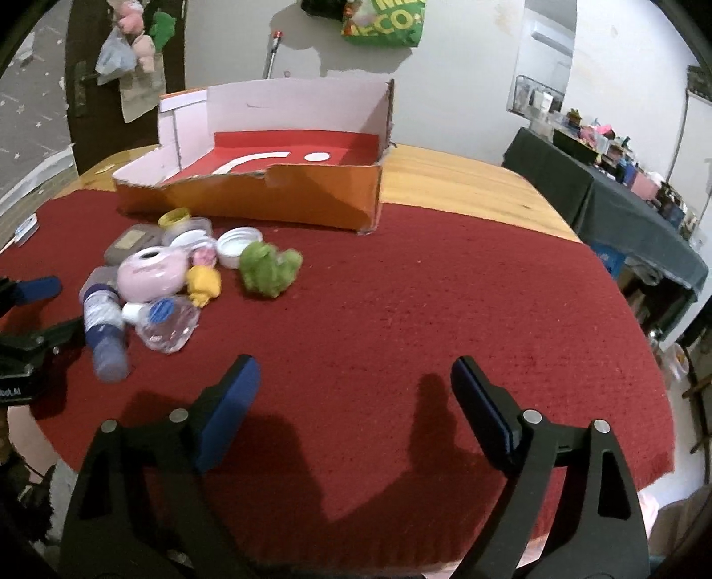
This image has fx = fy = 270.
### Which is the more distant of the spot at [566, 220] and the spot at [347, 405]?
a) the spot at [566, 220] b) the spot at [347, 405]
a

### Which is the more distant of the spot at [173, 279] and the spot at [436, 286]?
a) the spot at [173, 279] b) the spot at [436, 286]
b

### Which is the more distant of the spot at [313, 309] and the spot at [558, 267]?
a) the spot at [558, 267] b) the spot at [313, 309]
a

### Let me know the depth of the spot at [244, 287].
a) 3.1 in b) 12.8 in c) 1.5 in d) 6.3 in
d

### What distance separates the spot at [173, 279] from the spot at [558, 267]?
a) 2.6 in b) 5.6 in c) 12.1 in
c

